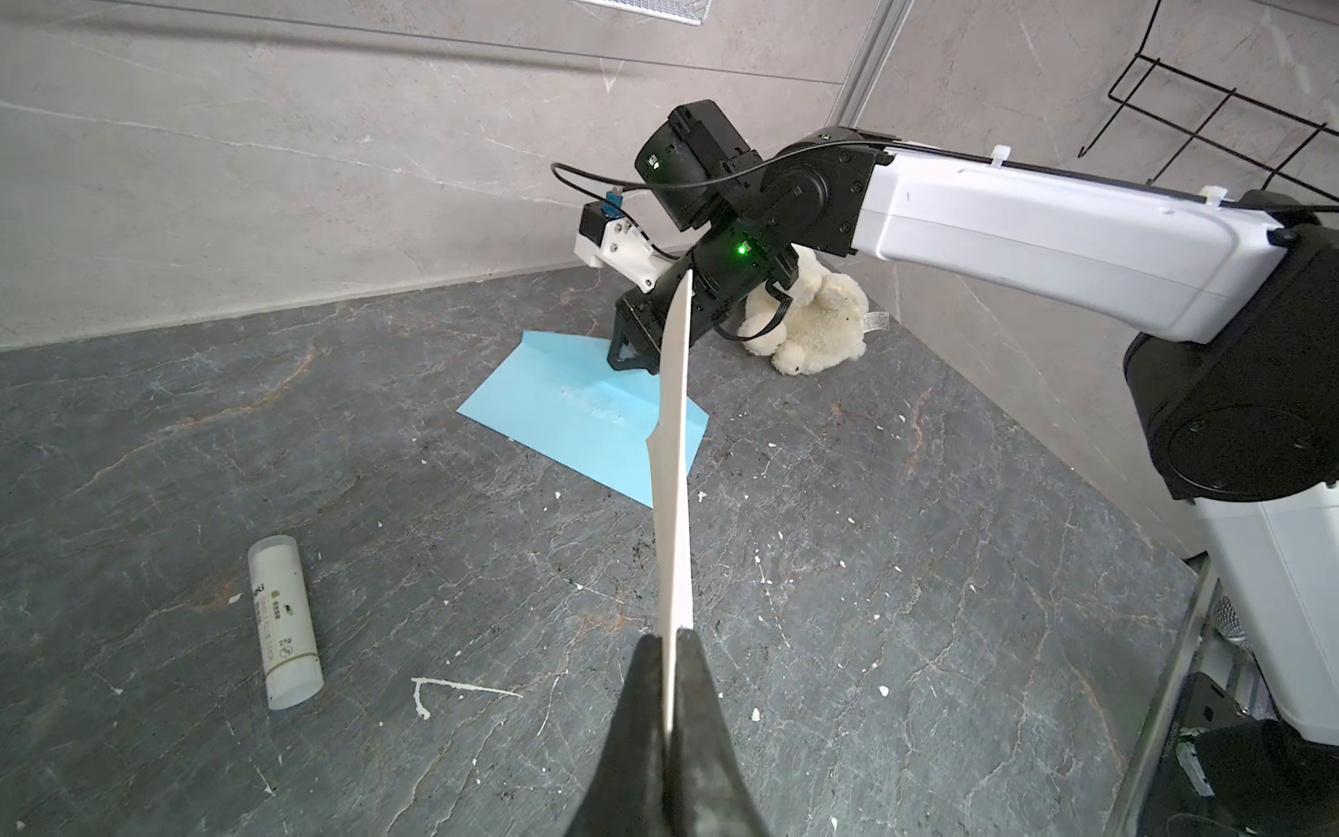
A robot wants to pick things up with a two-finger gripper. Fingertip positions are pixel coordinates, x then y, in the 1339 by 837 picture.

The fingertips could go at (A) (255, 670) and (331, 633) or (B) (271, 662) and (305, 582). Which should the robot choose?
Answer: A

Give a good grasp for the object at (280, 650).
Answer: [[242, 640], [332, 601]]

